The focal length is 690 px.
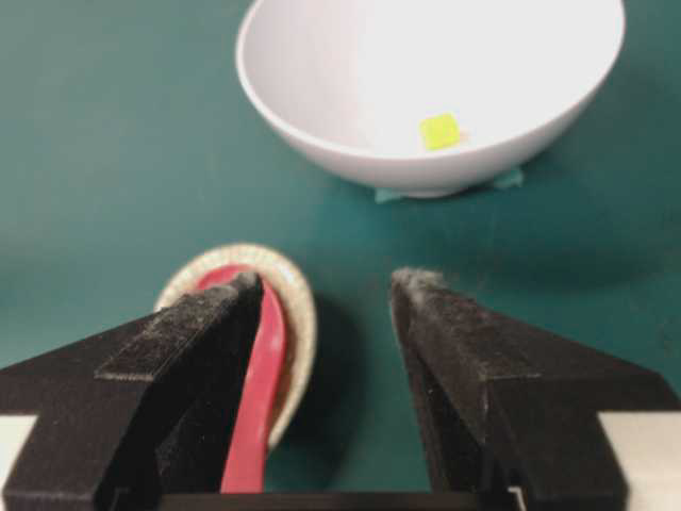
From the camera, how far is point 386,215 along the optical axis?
1.017ft

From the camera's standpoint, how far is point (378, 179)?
0.845 feet

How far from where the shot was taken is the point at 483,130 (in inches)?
12.54

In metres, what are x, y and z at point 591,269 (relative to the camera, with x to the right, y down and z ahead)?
(0.102, 0.002, 0.276)

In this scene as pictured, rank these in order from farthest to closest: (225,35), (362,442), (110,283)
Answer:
(225,35), (110,283), (362,442)

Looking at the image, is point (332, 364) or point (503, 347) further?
point (332, 364)

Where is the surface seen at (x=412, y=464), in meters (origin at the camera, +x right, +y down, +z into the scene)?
(0.026, 0.069, 0.239)

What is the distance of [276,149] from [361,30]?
7.3 centimetres

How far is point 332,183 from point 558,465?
26.2 cm

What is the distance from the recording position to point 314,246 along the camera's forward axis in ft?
1.003

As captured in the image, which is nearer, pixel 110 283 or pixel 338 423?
pixel 338 423

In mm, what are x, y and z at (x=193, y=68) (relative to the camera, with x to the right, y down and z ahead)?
(-83, -114, 401)

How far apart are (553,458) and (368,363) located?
0.193 m

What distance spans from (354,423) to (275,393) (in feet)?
0.107

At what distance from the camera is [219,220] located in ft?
1.065

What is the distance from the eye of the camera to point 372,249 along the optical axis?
0.982 feet

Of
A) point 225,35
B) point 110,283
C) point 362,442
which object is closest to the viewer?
point 362,442

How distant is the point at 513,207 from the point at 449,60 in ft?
0.294

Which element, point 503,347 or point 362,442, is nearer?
point 503,347

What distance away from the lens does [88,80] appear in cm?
41.1

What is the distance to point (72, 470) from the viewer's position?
0.239 ft

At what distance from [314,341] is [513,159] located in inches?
3.80

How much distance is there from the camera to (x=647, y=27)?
359 millimetres
